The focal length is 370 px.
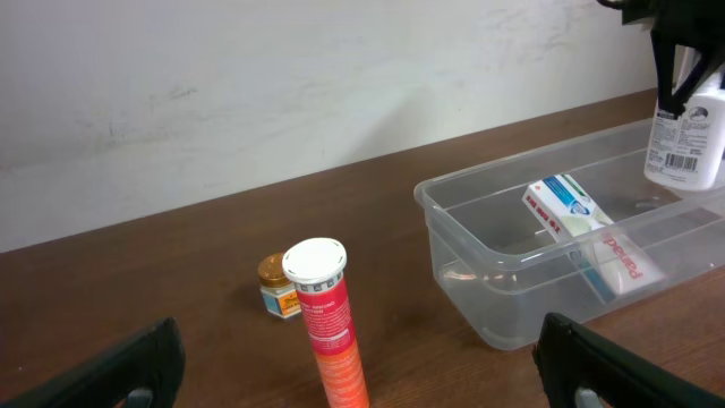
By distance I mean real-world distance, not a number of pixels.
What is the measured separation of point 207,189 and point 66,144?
0.195m

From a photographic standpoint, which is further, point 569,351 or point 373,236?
point 373,236

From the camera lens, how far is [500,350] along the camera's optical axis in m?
0.286

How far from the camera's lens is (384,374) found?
0.282 meters

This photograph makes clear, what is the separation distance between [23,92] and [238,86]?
267mm

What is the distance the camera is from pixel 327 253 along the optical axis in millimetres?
187

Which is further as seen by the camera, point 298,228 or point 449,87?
point 449,87

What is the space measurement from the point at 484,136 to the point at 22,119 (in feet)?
2.325

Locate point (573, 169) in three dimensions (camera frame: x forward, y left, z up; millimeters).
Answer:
(376, -217, 37)

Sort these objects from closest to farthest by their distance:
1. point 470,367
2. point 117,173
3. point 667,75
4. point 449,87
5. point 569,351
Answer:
1. point 569,351
2. point 470,367
3. point 667,75
4. point 117,173
5. point 449,87

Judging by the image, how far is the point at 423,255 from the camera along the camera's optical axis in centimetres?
40.3

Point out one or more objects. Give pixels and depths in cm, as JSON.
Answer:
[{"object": "orange tube", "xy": [331, 330], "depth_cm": 18.8}]

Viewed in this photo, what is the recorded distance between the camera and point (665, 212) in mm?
258

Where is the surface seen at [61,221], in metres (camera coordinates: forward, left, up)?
(0.551, 0.457, -0.025)

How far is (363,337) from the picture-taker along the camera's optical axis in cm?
31.8

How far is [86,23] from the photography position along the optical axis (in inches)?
18.25

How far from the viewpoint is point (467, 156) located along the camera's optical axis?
0.613 m

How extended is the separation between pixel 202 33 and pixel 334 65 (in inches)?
7.62
